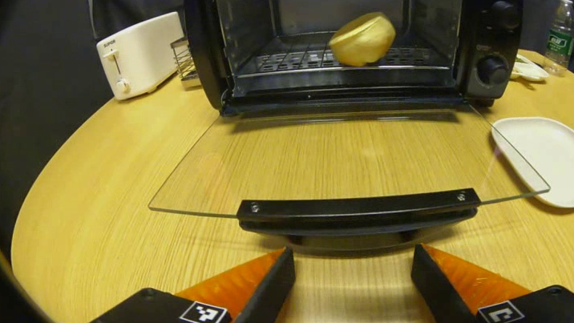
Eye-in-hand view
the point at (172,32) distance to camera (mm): 443
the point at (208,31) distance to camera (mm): 208
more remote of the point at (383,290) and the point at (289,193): point at (289,193)
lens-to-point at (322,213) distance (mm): 125
